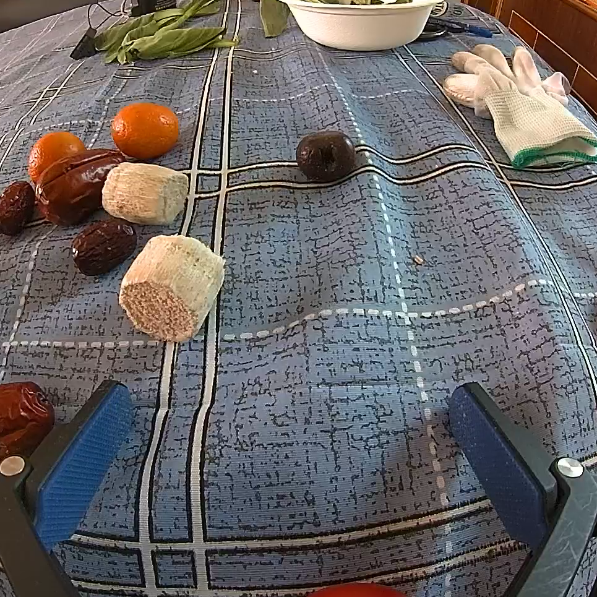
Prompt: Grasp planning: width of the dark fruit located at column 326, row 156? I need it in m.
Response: That'd be about 0.026 m.

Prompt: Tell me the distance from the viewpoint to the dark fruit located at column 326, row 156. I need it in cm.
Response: Close to 16.1 cm.

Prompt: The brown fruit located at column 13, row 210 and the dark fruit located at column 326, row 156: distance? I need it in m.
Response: That's roughly 0.154 m.

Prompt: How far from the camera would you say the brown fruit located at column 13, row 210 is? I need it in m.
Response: It's roughly 0.149 m from the lens.

